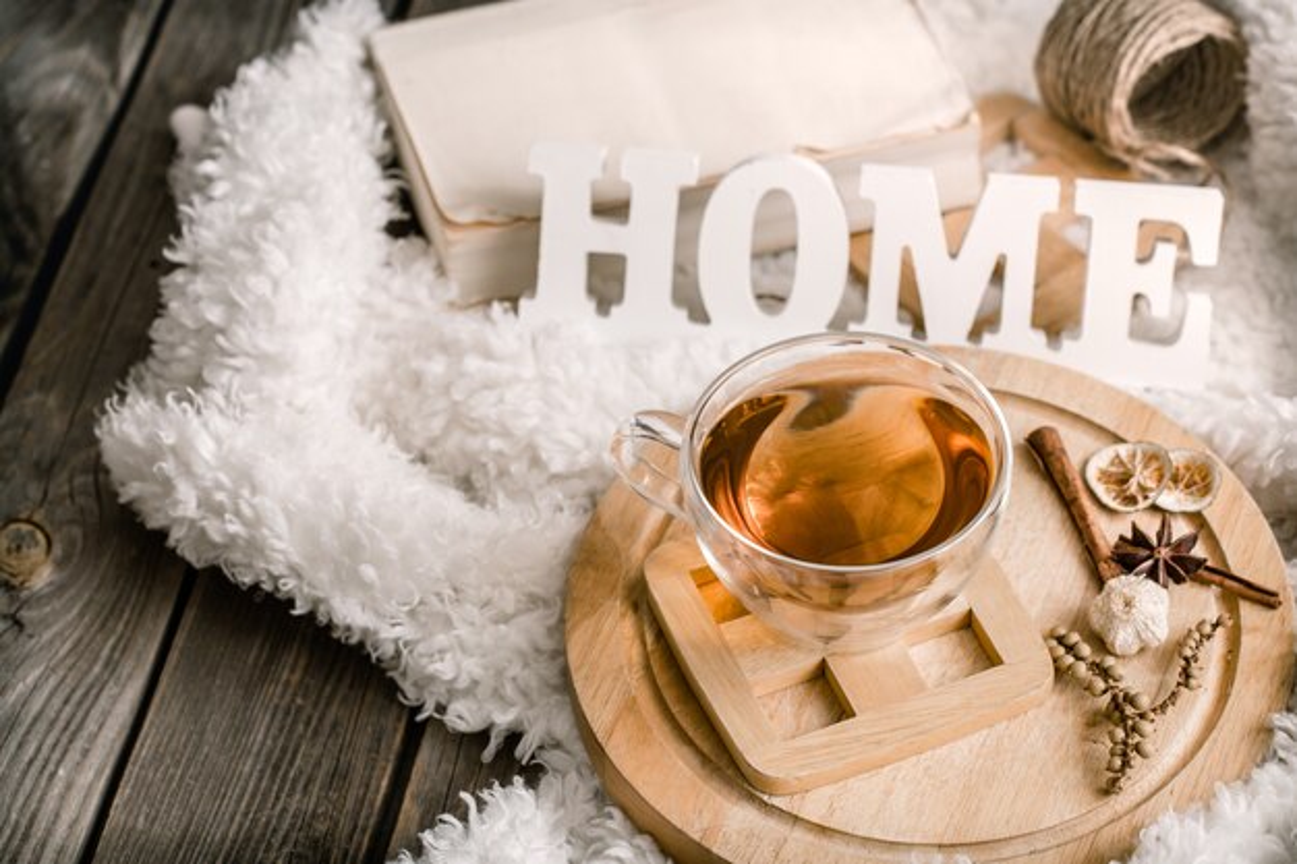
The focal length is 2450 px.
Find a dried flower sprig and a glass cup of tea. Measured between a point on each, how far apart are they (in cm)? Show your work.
Dried flower sprig: pixel (1128, 699), depth ≈ 75.2 cm
Glass cup of tea: pixel (831, 481), depth ≈ 76.8 cm
Offset in the image plane ≈ 11.2 cm
Depth offset = 76.8 - 75.2 = 1.6 cm
Distance = √(offset in the image plane² + depth offset²) = √(11.2² + 1.6²) = 11.3 cm
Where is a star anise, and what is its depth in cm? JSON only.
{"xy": [1159, 554], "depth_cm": 78.1}
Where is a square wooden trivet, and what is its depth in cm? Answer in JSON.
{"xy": [844, 686], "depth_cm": 75.5}
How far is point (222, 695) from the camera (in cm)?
82.5
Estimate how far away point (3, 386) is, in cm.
91.2
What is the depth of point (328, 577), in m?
0.81
